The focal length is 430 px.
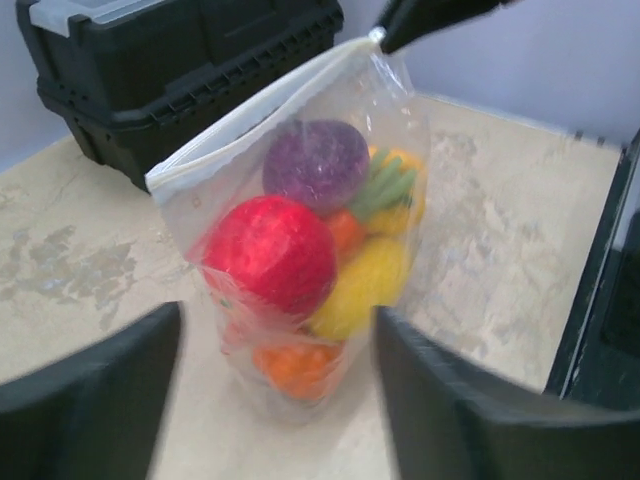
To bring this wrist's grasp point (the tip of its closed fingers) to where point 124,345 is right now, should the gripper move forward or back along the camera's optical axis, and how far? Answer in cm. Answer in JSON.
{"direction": "back", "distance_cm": 4.9}

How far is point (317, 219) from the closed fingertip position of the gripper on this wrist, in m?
0.117

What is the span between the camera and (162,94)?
46.5cm

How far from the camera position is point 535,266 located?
46.3cm

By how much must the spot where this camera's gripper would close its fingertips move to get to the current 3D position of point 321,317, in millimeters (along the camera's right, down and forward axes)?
(15, 26, 140)

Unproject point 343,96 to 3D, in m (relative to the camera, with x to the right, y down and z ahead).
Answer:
(0.016, -0.097, 0.295)

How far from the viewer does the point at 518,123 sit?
0.653m

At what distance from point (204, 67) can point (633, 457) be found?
0.536 m

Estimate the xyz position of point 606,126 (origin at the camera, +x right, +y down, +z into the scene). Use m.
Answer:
(0.424, -0.168, 0.656)

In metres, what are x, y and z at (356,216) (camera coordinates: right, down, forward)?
(0.025, -0.016, 0.306)

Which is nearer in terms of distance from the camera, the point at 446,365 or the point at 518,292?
the point at 446,365

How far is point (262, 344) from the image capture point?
0.278 metres

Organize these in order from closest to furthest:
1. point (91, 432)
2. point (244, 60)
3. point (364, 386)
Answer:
point (91, 432)
point (364, 386)
point (244, 60)

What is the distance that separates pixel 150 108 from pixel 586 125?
0.624 metres

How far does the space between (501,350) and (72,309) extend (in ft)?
1.373

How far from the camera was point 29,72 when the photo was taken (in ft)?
1.909

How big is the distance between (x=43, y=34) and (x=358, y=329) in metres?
0.456

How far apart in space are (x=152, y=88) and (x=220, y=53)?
0.101 m

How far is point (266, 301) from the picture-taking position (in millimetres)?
228

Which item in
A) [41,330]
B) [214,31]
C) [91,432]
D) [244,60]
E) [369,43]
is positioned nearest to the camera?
[91,432]

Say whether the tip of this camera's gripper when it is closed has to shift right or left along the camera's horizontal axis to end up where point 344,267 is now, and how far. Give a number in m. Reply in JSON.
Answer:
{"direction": "right", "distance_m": 0.031}

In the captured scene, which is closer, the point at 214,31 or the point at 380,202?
the point at 380,202

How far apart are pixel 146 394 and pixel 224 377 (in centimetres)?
28.1

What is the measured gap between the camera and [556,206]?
1.732 feet

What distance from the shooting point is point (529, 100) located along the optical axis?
690 millimetres

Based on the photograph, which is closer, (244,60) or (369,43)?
(369,43)

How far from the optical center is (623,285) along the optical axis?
17.13 inches
